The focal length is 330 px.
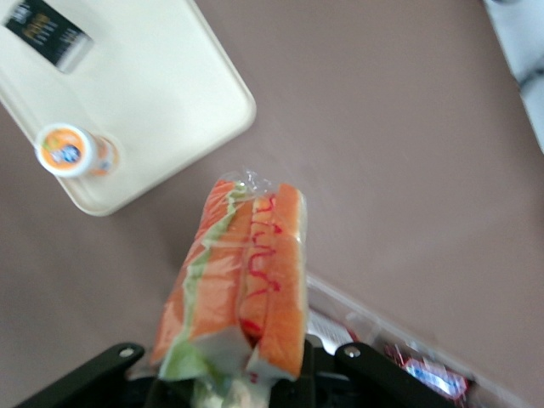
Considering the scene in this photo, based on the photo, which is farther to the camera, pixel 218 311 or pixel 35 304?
pixel 35 304

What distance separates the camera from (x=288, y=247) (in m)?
0.115

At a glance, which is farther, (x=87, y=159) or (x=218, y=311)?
(x=87, y=159)

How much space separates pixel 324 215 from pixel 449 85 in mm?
259

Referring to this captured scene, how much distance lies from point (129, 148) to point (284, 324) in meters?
0.401

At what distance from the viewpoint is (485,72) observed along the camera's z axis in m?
0.469

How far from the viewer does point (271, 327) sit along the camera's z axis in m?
0.086

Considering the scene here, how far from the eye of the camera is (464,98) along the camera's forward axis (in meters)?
0.468

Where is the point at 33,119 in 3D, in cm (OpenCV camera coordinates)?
(-30.6, -10.8, 41.0)

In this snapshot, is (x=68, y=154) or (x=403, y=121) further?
(x=403, y=121)

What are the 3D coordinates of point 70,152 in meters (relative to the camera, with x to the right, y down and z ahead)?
(-0.216, -0.055, 0.340)

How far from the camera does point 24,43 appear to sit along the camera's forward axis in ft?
1.327

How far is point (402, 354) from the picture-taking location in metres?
0.439

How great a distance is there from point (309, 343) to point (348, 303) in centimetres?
38.3

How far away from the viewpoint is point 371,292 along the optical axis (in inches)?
18.56

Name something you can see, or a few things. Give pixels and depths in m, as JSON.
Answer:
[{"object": "sandwich", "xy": [238, 276], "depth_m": 0.103}, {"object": "tray", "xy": [161, 93], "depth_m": 0.424}]

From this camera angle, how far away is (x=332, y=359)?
10.2cm
